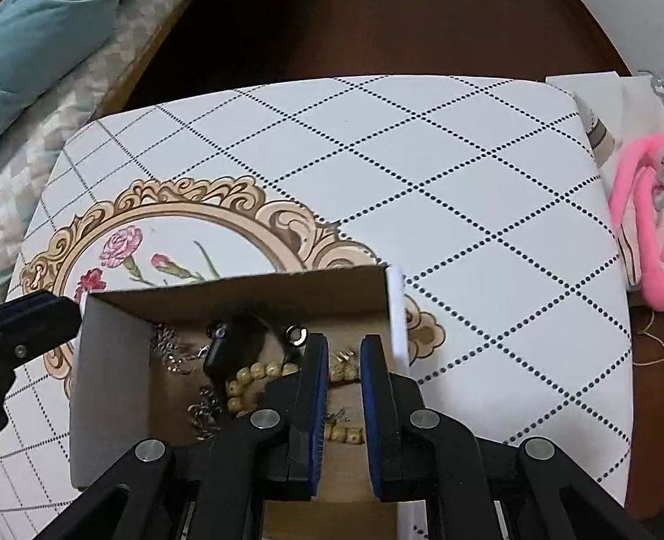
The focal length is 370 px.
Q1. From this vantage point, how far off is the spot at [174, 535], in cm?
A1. About 5.5 cm

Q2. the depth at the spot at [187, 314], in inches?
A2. About 8.7 in

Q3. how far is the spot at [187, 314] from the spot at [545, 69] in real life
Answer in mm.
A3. About 1056 mm

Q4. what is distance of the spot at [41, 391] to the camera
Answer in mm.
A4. About 251 mm

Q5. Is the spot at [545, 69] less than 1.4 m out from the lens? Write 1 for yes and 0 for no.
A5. 1

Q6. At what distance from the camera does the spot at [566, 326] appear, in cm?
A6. About 19.4 cm

